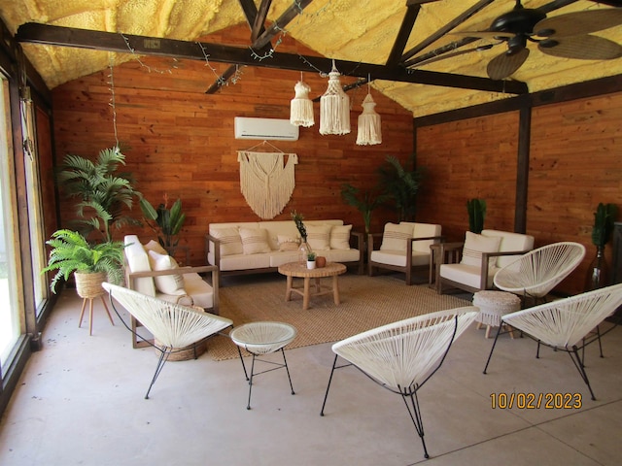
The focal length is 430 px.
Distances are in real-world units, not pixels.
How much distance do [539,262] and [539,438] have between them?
94.9 inches

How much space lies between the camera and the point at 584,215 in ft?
15.8

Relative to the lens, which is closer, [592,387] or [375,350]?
[375,350]

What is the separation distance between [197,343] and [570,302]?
2.57m

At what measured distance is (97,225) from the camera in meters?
4.98

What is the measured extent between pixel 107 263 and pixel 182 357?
119 cm

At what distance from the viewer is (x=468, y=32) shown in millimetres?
2467

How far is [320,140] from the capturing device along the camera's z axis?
689 cm

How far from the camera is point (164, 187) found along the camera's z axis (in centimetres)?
607

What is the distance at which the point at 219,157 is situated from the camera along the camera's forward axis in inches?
249

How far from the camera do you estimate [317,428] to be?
7.79 ft

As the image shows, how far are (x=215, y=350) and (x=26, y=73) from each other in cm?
306

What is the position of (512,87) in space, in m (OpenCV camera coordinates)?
(2.52, -1.81, 5.33)

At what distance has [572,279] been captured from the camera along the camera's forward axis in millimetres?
4961

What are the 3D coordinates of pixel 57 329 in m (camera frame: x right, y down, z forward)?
(-2.35, 0.90, 3.97)

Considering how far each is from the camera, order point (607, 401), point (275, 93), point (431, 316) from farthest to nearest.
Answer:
point (275, 93) → point (607, 401) → point (431, 316)

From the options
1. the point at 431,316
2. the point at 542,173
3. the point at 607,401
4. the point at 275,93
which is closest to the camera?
the point at 431,316

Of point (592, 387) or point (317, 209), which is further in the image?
point (317, 209)

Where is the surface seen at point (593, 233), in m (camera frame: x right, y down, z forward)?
(2.89, 0.00, 4.38)

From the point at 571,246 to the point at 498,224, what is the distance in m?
1.89

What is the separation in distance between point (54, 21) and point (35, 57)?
3.05ft

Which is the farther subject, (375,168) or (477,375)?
(375,168)

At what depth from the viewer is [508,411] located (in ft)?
8.38
